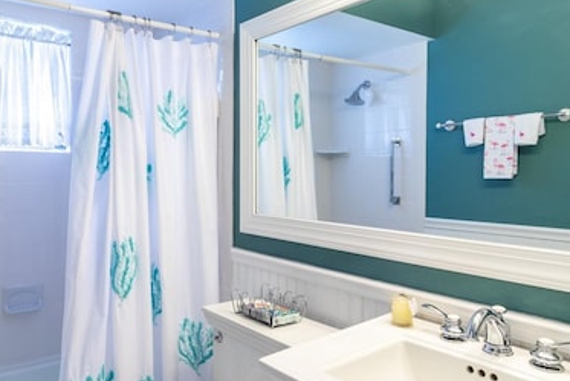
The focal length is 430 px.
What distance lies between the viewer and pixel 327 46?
1.68 meters

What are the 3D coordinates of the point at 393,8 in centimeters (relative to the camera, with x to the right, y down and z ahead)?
(34, -58, 148)

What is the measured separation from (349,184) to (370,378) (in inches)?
28.1

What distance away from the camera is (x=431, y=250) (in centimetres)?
132

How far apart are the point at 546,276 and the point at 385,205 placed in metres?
0.49

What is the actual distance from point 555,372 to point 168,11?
2162 mm

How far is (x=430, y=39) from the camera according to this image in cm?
141

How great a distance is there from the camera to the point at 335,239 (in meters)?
1.57

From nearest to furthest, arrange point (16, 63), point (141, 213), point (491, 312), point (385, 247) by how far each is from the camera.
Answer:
point (491, 312) → point (385, 247) → point (141, 213) → point (16, 63)

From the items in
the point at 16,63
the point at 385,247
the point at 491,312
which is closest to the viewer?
the point at 491,312

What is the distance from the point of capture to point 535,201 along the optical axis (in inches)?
46.1

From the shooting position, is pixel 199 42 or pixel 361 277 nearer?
pixel 361 277

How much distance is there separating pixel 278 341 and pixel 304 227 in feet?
1.60

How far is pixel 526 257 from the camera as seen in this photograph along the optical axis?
3.75 feet

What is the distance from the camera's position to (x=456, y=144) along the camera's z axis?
53.1 inches

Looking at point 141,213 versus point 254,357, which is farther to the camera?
point 141,213

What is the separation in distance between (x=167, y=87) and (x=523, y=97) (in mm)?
1340

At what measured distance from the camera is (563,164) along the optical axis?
114cm

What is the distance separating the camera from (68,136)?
235 cm

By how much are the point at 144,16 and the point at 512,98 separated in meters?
1.83

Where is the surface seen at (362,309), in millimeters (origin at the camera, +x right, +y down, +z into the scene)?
(251, 402, 1474)

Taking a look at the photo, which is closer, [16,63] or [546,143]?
[546,143]

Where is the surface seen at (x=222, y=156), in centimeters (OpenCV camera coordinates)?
(-32, -16, 209)
